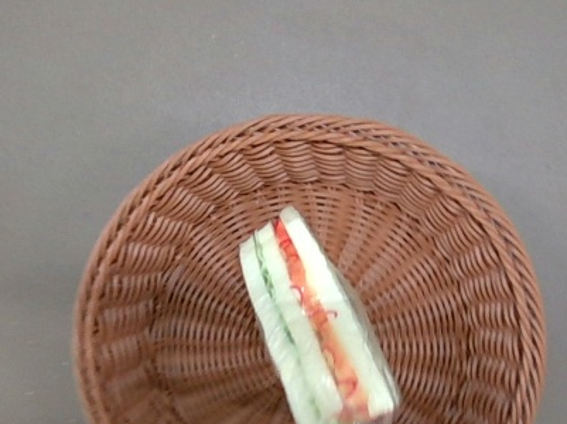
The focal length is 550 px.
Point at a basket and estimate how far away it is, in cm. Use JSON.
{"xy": [183, 392], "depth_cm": 38.8}
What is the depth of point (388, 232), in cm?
36.8
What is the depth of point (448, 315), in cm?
37.4
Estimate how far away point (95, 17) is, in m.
0.364
